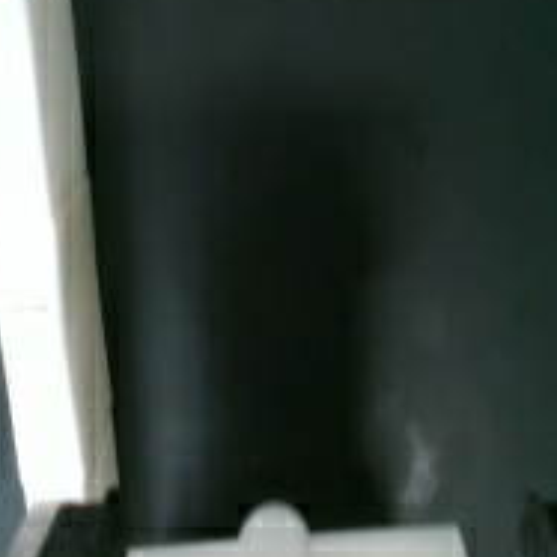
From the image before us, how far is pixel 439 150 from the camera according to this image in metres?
0.171

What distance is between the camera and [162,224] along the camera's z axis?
175mm

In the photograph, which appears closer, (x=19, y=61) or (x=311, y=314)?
(x=19, y=61)

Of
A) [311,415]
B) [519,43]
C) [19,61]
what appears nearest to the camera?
[19,61]

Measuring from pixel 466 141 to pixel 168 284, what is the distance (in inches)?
4.51

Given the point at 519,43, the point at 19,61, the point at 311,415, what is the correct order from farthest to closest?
the point at 311,415 → the point at 519,43 → the point at 19,61

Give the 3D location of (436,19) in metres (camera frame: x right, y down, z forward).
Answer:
(0.054, -0.050, 0.162)

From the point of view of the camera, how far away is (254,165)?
6.73 inches

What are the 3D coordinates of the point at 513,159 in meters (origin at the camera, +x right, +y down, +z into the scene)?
(0.087, -0.025, 0.172)

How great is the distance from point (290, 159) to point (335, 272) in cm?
3.0

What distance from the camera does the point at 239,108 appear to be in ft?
0.548

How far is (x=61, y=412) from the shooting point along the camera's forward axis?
6.20 inches

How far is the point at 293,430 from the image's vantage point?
0.194 meters

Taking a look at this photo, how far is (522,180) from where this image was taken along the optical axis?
0.570ft

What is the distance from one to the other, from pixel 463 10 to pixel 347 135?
0.150 feet

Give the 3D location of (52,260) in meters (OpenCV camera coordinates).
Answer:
(-0.069, -0.003, 0.147)

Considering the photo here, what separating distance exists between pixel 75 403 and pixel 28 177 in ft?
0.147

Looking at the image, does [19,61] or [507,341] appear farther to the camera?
[507,341]

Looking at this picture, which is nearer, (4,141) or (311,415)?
(4,141)

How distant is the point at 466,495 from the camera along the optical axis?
202mm

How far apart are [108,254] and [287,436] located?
81mm

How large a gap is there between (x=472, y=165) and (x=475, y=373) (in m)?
0.049

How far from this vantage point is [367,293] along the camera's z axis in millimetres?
182
